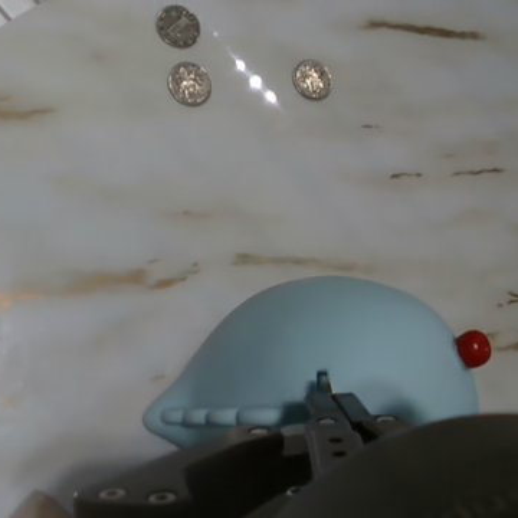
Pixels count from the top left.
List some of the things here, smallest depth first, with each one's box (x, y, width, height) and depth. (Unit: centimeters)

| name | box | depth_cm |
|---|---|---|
| light blue silicone object | [144, 276, 334, 171] | 24.1 |
| silver coin | [168, 62, 44, 44] | 35.8 |
| silver coin | [155, 4, 45, 45] | 36.3 |
| silver coin | [292, 60, 40, 41] | 38.3 |

